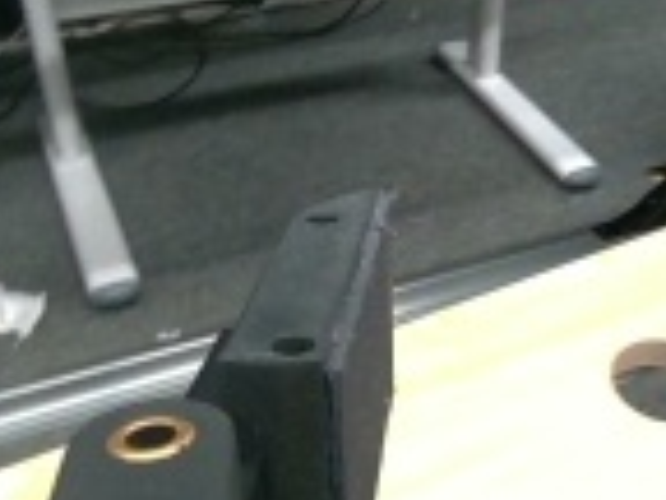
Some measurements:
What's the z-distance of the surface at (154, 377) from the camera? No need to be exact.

Roughly 1.3m

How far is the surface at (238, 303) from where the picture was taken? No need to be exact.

Roughly 1.4m

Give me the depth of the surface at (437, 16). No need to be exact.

Roughly 2.1m

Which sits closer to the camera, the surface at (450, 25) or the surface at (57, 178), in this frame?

The surface at (57, 178)

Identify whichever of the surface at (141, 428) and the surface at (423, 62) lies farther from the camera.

The surface at (423, 62)

